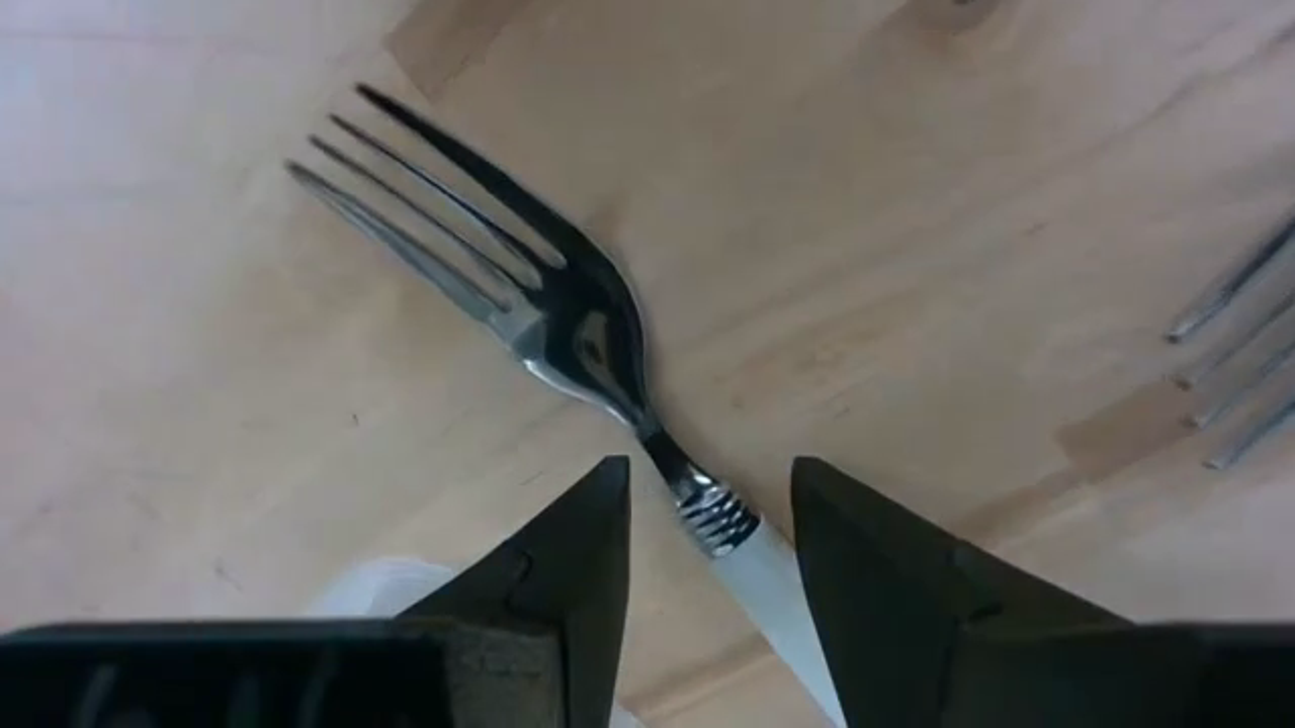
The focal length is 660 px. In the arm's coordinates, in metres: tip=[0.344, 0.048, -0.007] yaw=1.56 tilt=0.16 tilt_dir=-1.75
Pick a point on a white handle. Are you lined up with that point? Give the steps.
White handle: at (757, 569)
Spot straight below the gripper: (714, 482)
Gap right in the picture ≈ 0.008 m
Gap up in the picture ≈ -0.018 m
Picture right, in the arm's axes = (cos(yaw), sin(yaw)) = (cos(1.56), sin(1.56)) = (0.011, 1.000)
Picture up, in the arm's axes = (-sin(yaw), cos(yaw)) = (-1.000, 0.011)
Move = gap right × picture right + gap up × picture up = 0.008 × (0.011, 1.000) + (-0.018) × (-1.000, 0.011) = (0.018, 0.008) m
Goal = tip + move = (0.344, 0.048) + (0.018, 0.008) = (0.362, 0.056) m
Distance to move = √(0.018² + 0.008²) = 0.01970 m
Lined up (within 0.02 m)? 0.01970 < 0.02, so yes
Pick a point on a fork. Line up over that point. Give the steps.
Fork: at (563, 320)
Spot straight below the gripper: (714, 482)
Gap right in the picture ≈ -0.025 m
Gap up in the picture ≈ 0.027 m
Picture right, in the arm's axes = (cos(yaw), sin(yaw)) = (cos(1.56), sin(1.56)) = (0.011, 1.000)
Picture up, in the arm's axes = (-sin(yaw), cos(yaw)) = (-1.000, 0.011)
Move = gap right × picture right + gap up × picture up = -0.025 × (0.011, 1.000) + 0.027 × (-1.000, 0.011) = (-0.027, -0.025) m
Goal = tip + move = (0.344, 0.048) + (-0.027, -0.025) = (0.317, 0.023) m
Distance to move = √((-0.027)² + (-0.025)²) = 0.037 m
Lined up before moving (within 0.02 m)? 0.037 ≥ 0.02, so no
